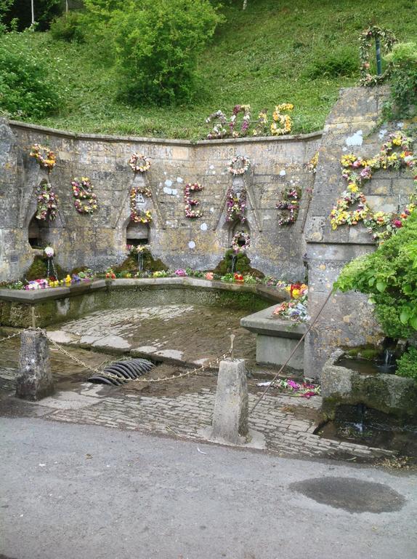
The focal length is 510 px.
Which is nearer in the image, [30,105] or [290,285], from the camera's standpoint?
[290,285]

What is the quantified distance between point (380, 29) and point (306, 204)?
4.20 m

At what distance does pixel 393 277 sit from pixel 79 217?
8764 mm

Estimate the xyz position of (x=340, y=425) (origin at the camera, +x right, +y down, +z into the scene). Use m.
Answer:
(1.51, 1.66, 5.81)

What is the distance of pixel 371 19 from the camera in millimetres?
19766

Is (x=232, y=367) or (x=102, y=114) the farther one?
(x=102, y=114)

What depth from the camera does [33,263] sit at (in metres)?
10.9

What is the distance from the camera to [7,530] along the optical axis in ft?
12.1

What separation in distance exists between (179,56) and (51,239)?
25.5ft

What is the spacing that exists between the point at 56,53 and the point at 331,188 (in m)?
18.1

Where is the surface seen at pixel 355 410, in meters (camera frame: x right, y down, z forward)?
(1.66, 1.48, 5.74)

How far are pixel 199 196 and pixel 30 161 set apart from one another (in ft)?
13.6

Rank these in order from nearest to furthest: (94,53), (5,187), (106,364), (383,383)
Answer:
(383,383) < (106,364) < (5,187) < (94,53)

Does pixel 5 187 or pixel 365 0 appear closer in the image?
pixel 5 187

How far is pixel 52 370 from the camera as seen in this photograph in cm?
816

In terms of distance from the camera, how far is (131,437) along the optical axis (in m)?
5.41

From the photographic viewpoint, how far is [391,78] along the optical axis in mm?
6680

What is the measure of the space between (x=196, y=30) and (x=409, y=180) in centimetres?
1210

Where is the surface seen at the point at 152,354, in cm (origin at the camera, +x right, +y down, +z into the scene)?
(-93, 125, 843)

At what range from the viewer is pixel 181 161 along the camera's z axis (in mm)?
12797

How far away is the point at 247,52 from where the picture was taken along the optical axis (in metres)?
20.2

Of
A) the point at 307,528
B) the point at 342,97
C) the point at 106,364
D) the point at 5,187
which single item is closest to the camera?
the point at 307,528

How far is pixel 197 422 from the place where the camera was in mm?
5953
